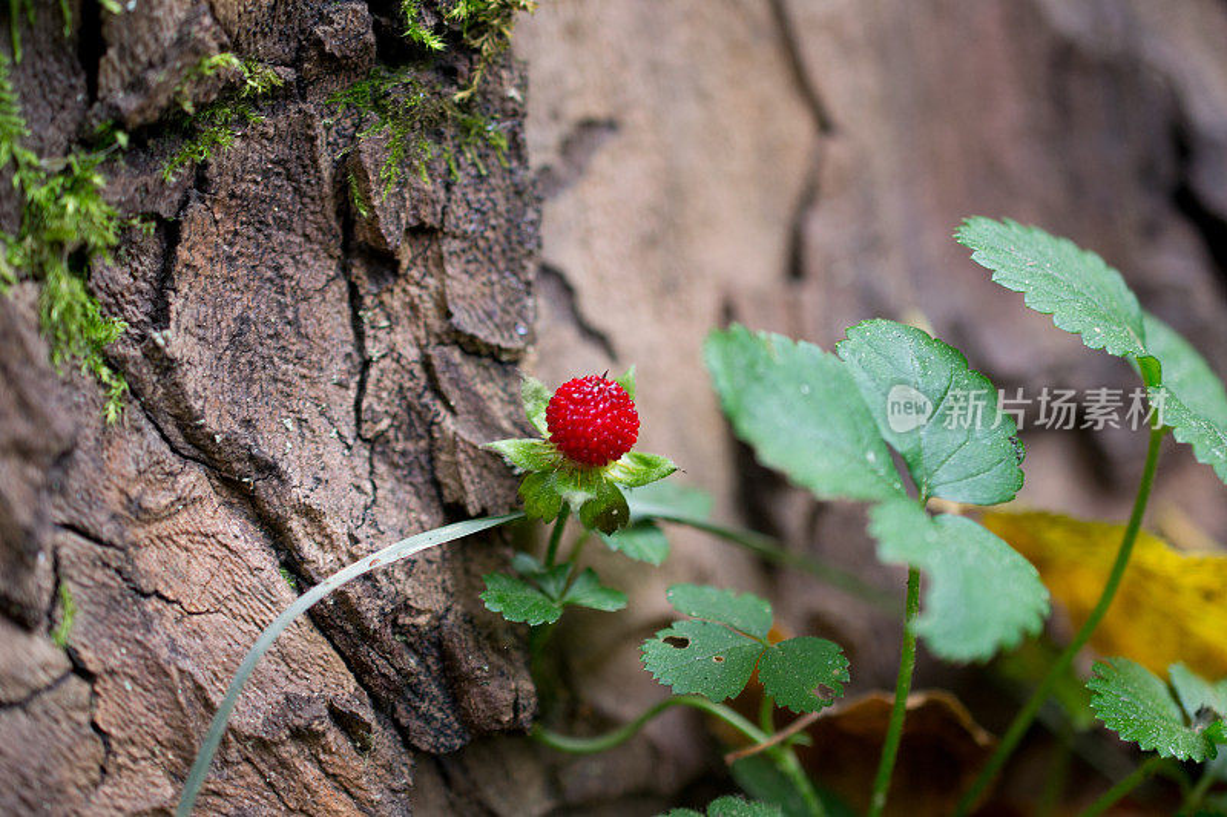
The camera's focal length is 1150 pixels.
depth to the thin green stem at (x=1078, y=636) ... 152 mm
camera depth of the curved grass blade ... 122 mm
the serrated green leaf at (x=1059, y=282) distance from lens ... 140 mm
